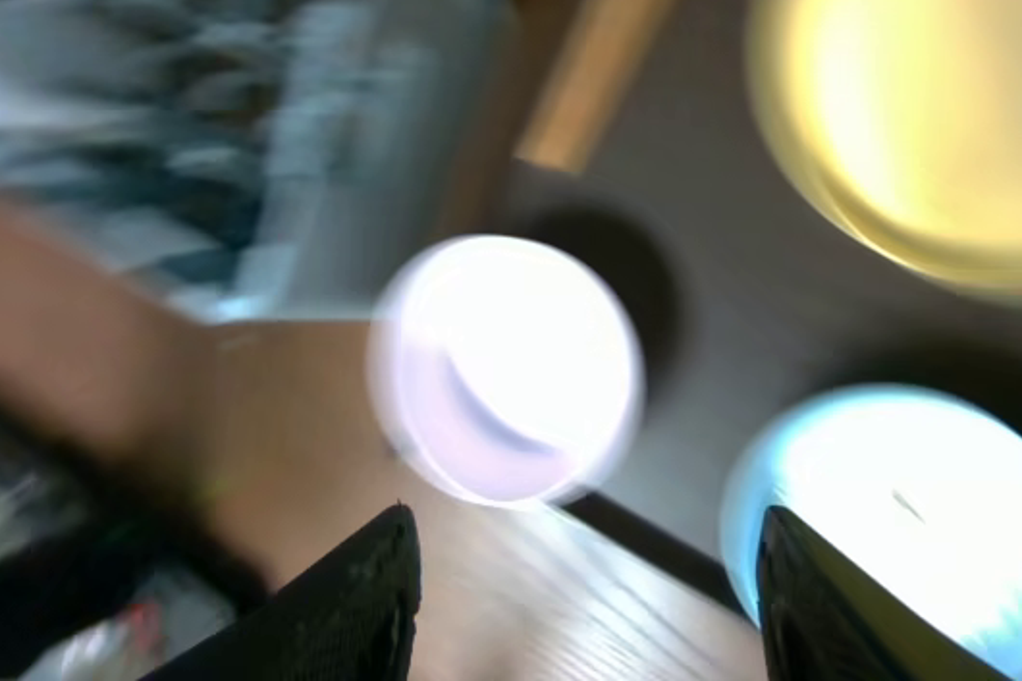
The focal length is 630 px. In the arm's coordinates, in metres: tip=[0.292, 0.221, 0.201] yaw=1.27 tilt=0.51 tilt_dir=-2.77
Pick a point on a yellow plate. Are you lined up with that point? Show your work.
Yellow plate: at (982, 110)
Spot straight below the gripper: (729, 392)
Gap right in the picture ≈ 0.097 m
Gap up in the picture ≈ 0.118 m
Picture right, in the arm's axes = (cos(yaw), sin(yaw)) = (cos(1.27), sin(1.27)) = (0.296, 0.955)
Picture up, in the arm's axes = (-sin(yaw), cos(yaw)) = (-0.955, 0.296)
Move = gap right * picture right + gap up * picture up = 0.097 * (0.296, 0.955) + 0.118 * (-0.955, 0.296) = (-0.084, 0.128) m
Target = tip + move = (0.292, 0.221) + (-0.084, 0.128) = (0.208, 0.349) m
Distance to move = sqrt((-0.084)^2 + 0.128^2) = 0.153 m
Lined up (within 0.02 m)? 0.153 >= 0.02, so no
